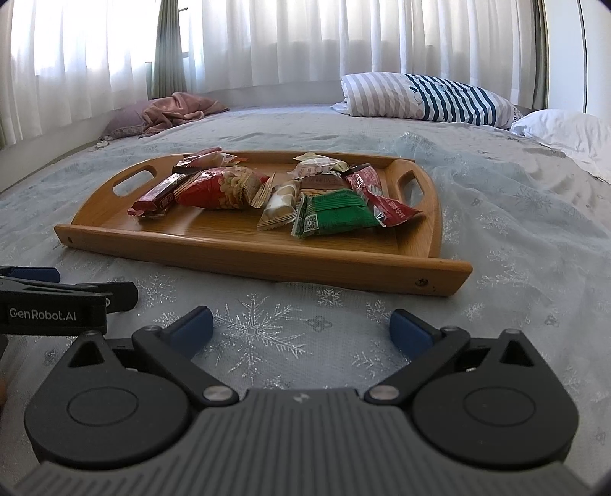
[request] Point to a green packet, then give the depth in cm.
[reply] column 337, row 213, 21.9 centimeters
[request] Can you see the bed? Return a boolean.
[reply] true
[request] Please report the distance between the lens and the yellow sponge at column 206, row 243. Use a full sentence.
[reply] I don't see a yellow sponge.
[request] Between pixel column 261, row 265 and the snacks at column 229, row 186, how far is it? Use a full sentence.
[reply] Between the snacks at column 229, row 186 and pixel column 261, row 265, the distance is 10.1 centimeters.
[request] Do you see a striped pillow anywhere? Return a boolean.
[reply] true
